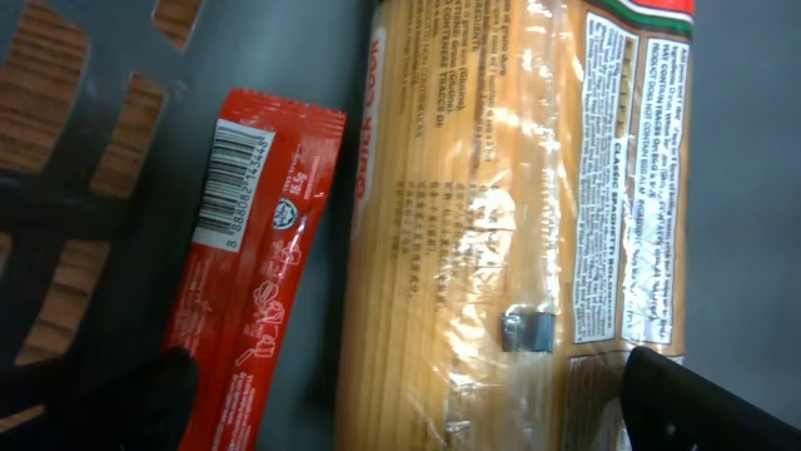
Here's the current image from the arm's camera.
### To center the barcode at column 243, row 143 on the gripper's axis, what sideways and vertical motion is required? Round it.
Roughly 4 cm left and 5 cm up.

### To center the slim red sachet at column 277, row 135 on the gripper's axis, what sideways and vertical motion is required? Round it.
Roughly 3 cm left and 5 cm up.

### Along the line the hand is pointing, how far ahead of the fingertips does the slim red sachet lie? Round it.
3 cm more.

### At what distance from the camera does the barcode appear? Round it.
Its depth is about 10 cm.

